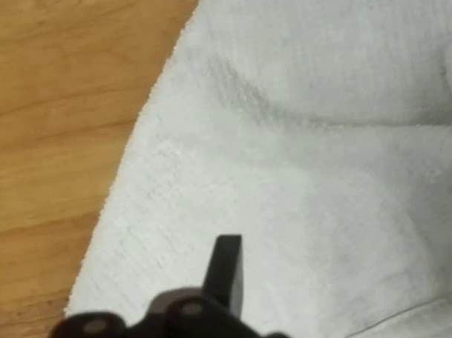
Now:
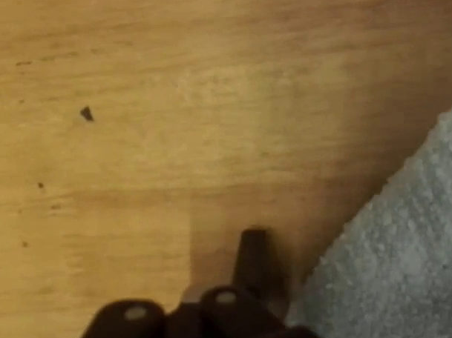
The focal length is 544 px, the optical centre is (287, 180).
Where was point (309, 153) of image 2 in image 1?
[43, 209]
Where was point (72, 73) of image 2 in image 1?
out of view
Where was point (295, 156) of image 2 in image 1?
[38, 211]
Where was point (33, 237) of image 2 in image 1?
out of view
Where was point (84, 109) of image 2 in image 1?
out of view
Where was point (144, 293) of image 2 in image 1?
out of view
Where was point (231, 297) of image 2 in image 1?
on the gripper
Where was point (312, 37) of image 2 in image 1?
[35, 152]
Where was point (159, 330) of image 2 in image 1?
on the gripper
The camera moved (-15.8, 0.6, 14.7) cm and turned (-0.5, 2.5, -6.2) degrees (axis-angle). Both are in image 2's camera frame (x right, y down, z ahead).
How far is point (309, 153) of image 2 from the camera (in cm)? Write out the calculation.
In image 1: (43, 209)
Lens distortion: small
Corrected for the turn = (43, 209) rotated by (0.5, -2.5, 6.2) degrees = (13, 176)
Parallax in x = 13 - 309 = -296 px
Pixels from centre = 13 - 287 = -274 px
Depth = (focal length × move right - pixels from centre × move ahead) / parallax = (544 × (-15.8) - (-274) × 14.7) / (-296) = (-8595.2 - (-4027.8)) / (-296) = -4567.4 / (-296) = 15.4 cm
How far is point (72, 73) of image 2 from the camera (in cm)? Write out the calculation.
In image 1: out of view, so can't triangulate
Depth by eye ≈ 16.2 cm
